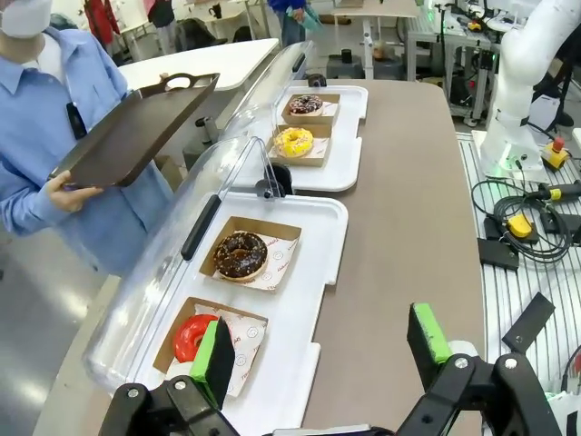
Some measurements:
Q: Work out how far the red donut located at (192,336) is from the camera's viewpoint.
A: approximately 44.5 centimeters
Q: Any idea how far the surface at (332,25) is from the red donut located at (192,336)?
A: approximately 463.3 centimeters
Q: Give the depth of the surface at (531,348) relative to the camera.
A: approximately 49.7 centimeters
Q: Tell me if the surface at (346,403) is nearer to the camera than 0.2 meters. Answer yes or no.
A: no
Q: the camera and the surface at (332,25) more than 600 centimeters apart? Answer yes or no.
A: no
